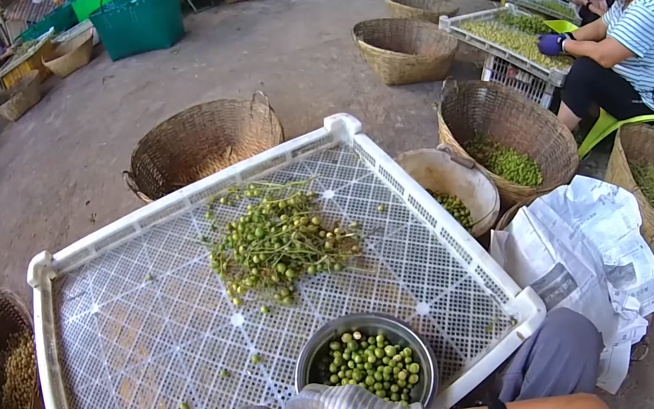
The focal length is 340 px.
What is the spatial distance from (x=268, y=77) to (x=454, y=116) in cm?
102.9

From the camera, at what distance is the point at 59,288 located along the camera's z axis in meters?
0.537

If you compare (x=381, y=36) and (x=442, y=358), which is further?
(x=381, y=36)

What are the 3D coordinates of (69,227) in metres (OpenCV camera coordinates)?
(-1.048, 0.089, 1.076)

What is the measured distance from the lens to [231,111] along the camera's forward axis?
121.9cm

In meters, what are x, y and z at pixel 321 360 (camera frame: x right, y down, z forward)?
(-0.008, 0.222, 0.445)

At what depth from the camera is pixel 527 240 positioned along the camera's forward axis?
734 mm

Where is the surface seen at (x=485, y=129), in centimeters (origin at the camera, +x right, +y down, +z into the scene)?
(65.4, -31.0, 126.0)

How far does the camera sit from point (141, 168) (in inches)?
40.97

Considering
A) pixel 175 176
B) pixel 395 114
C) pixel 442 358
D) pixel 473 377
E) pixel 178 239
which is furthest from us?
pixel 395 114

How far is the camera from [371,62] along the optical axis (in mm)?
1526

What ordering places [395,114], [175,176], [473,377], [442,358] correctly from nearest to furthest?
[473,377], [442,358], [175,176], [395,114]

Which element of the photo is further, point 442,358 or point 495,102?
point 495,102

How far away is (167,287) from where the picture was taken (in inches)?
21.88

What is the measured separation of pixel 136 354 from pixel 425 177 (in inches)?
34.94

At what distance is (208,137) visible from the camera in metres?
1.275

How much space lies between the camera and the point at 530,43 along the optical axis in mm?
1279

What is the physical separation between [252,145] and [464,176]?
763mm

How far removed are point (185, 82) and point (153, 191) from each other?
38.63 inches

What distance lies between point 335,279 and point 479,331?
25.6cm

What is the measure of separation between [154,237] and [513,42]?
5.147 ft

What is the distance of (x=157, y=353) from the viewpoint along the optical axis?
471 mm

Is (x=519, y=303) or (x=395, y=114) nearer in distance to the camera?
(x=519, y=303)
